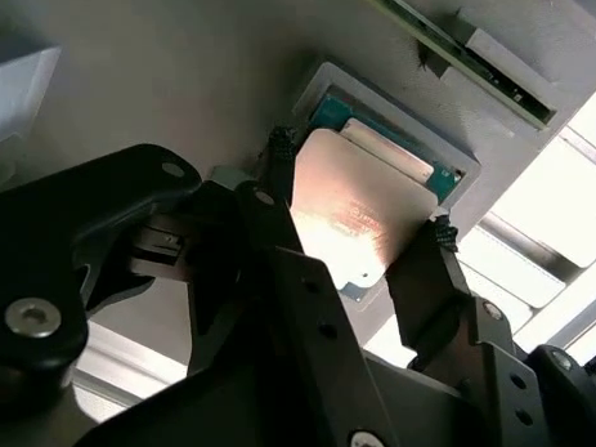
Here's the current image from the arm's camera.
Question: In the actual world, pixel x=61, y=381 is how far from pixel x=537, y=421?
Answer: 7.3 centimeters or so.

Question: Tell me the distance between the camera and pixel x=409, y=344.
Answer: Looks like 13.1 centimeters.

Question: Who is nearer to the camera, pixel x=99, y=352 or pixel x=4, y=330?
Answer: The nearer one is pixel x=4, y=330.

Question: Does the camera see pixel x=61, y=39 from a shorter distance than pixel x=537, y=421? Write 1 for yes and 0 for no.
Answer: 0

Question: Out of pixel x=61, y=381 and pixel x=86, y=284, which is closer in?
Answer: pixel x=61, y=381

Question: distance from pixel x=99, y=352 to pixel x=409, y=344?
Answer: Close to 14.7 centimeters.

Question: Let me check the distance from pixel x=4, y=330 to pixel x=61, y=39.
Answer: The distance is about 12.0 centimeters.

